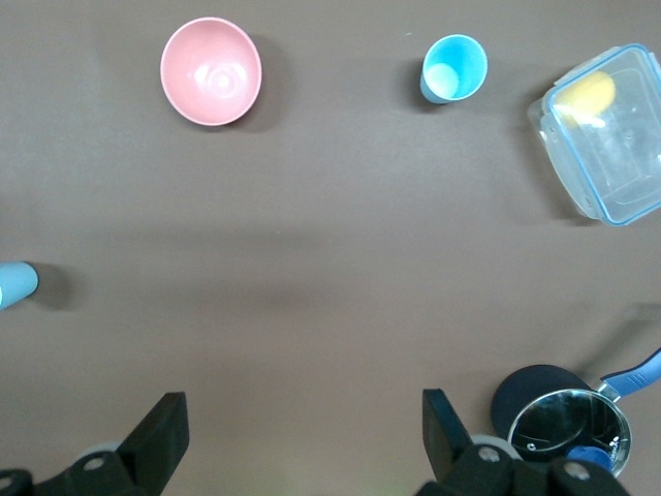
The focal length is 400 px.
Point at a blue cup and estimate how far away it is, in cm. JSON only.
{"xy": [455, 66], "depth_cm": 54.5}
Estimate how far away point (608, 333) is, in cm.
61.5
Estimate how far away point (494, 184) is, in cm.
58.3
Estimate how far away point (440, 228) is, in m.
0.597
